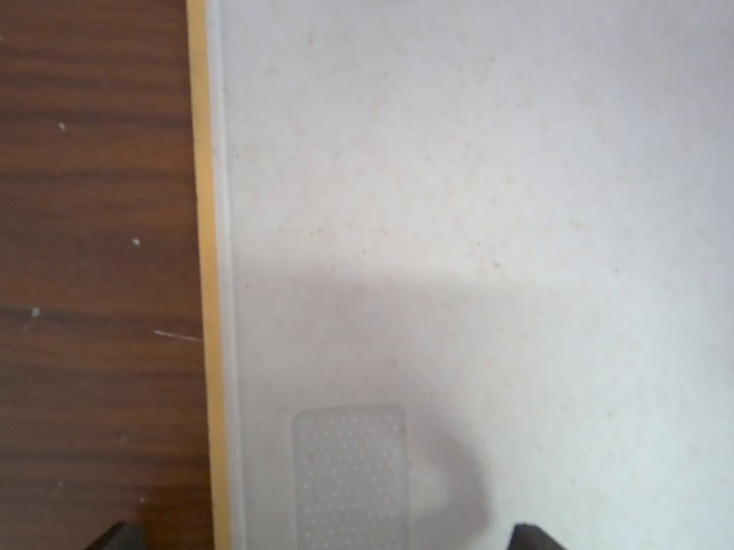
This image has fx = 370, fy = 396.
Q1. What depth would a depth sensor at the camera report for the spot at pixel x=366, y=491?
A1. Around 9.6 cm.

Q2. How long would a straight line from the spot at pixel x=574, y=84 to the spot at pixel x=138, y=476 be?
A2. Around 15.3 cm.

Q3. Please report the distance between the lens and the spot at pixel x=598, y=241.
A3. Around 11.4 cm.

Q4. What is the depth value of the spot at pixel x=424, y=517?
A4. Around 10.0 cm.

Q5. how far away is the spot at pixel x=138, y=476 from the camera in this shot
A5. Around 8.4 cm.

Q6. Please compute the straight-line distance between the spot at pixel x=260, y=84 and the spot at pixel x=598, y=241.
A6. Around 10.0 cm.

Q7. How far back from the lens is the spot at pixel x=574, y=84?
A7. Around 11.6 cm.

